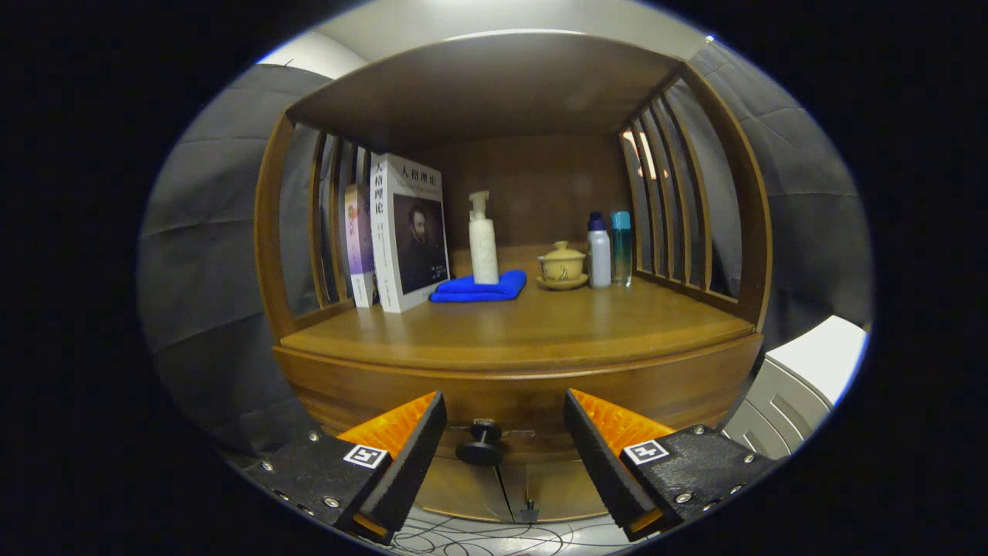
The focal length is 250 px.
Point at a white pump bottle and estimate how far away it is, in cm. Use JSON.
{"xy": [484, 239], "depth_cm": 41.7}
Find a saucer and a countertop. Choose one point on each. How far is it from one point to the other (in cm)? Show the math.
Saucer: at (563, 286), depth ≈ 39.2 cm
Countertop: at (525, 328), depth ≈ 25.2 cm
Gap in the image plane ≈ 9.0 cm
Depth gap = 39.2 - 25.2 = 14.0 cm
Distance = √(gap in the image plane² + depth gap²) = √(9.0² + 14.0²) = 16.6 cm
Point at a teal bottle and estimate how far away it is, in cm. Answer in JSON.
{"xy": [621, 247], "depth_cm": 39.2}
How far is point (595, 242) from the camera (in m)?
0.37
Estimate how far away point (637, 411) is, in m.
0.17
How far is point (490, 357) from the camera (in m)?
0.19
